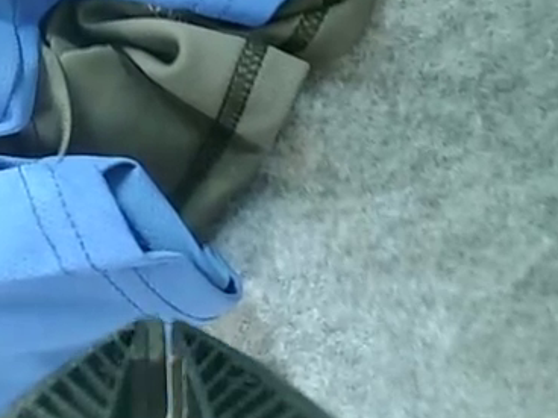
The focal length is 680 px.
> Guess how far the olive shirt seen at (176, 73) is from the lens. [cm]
17.6
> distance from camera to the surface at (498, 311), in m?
0.219
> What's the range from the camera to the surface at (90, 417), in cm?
9.8
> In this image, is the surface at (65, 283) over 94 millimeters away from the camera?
Yes.
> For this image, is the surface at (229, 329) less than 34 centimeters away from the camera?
Yes.
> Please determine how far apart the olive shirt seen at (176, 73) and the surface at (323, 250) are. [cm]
7.5
